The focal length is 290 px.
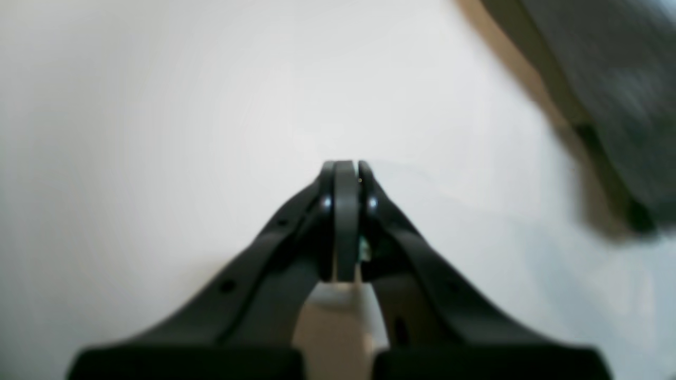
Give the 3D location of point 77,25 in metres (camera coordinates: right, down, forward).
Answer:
(-0.131, -0.083, 0.138)

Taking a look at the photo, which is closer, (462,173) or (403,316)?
(403,316)

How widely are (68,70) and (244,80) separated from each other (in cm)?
9.8

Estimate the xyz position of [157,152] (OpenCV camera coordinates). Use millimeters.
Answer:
(-95, -21, 146)

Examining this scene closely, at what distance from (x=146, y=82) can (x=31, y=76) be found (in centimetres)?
7.2

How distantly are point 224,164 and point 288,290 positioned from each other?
83 mm

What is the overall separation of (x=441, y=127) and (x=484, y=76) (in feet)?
0.090

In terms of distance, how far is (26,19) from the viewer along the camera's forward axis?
142 millimetres

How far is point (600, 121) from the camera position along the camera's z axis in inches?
4.53

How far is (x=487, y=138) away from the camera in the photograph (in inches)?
4.92

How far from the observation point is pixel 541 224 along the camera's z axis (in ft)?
0.420

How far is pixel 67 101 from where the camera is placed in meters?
0.150

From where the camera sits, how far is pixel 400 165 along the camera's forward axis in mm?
132

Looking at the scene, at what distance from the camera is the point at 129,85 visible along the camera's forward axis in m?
0.142

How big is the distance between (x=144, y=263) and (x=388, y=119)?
0.155 m

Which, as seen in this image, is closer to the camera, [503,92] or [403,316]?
[403,316]

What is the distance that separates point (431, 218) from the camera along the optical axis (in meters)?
0.134

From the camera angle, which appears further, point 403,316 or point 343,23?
point 343,23

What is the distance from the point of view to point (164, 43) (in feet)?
0.438

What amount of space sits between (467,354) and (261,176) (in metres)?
0.117

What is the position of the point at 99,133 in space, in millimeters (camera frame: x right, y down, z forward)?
(-130, -32, 151)
